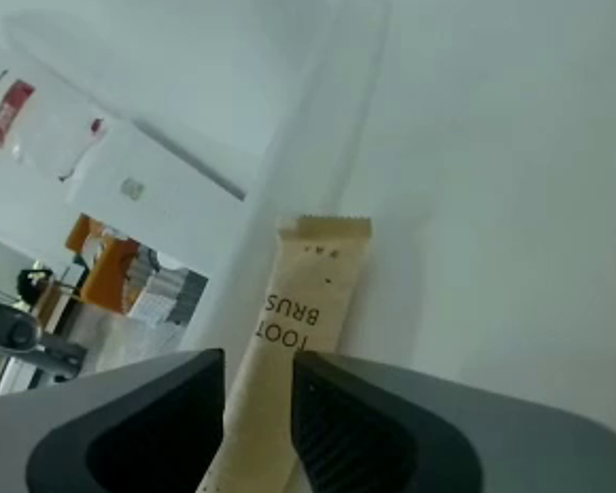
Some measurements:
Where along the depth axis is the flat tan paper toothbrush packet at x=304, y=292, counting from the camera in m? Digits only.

0.138

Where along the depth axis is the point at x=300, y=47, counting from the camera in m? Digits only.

0.362

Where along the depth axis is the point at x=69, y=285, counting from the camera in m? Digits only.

2.616

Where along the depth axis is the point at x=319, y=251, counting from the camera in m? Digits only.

0.142

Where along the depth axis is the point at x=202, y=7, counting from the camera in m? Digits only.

0.332

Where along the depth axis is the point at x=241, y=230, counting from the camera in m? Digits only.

0.185

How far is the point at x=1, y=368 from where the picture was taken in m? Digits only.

2.361

